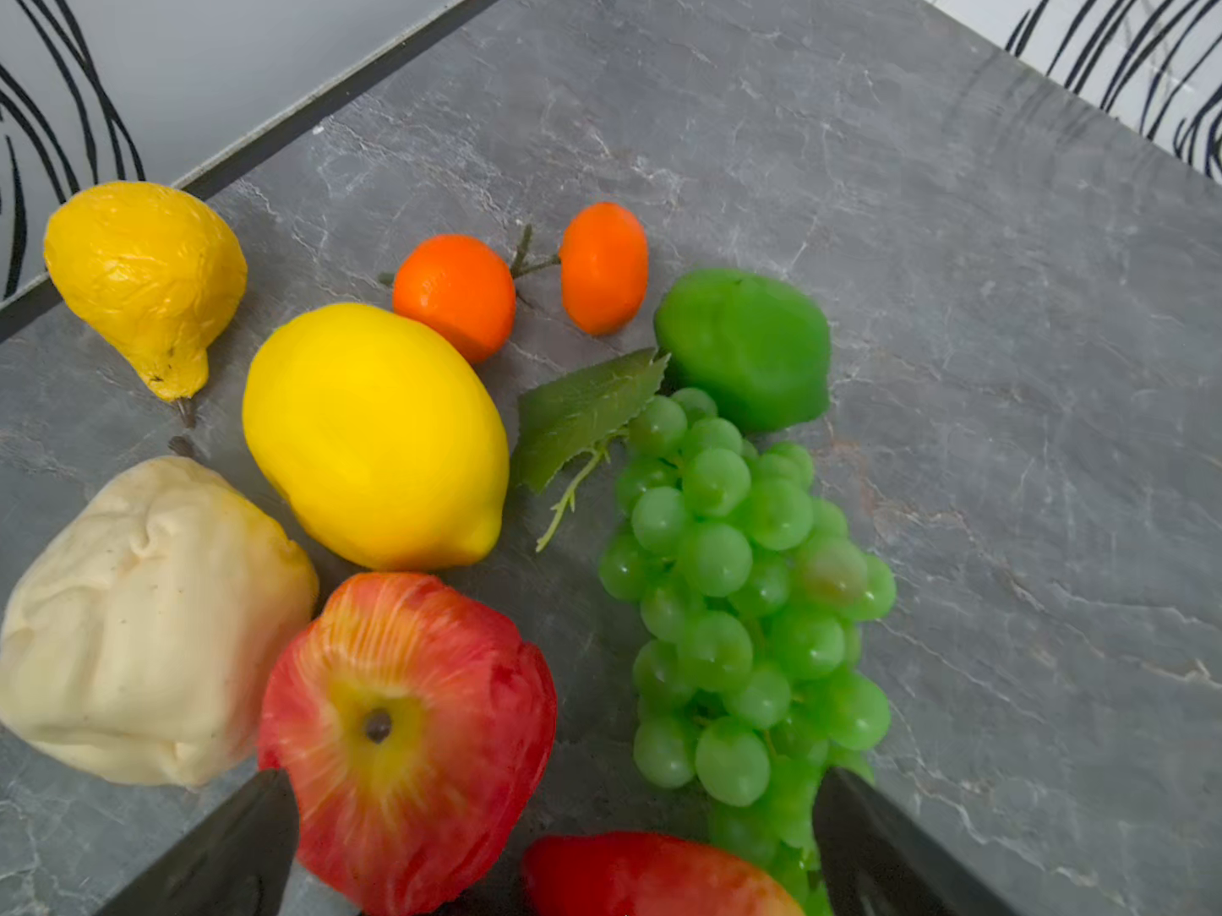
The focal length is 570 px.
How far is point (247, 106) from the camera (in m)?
0.294
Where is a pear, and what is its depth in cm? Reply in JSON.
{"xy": [148, 280], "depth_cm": 17.5}
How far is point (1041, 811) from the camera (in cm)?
18.9
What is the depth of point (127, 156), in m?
0.266
